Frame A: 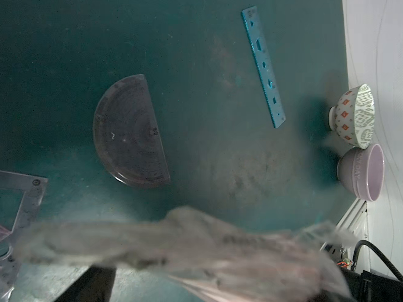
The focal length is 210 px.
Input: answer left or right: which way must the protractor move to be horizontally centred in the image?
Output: Right
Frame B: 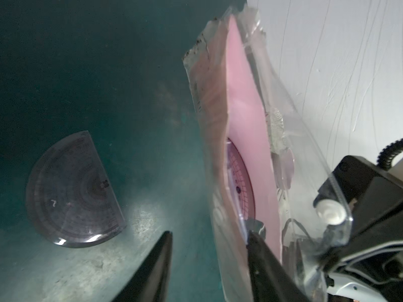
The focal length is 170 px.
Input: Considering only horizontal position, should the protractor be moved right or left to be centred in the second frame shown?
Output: Right
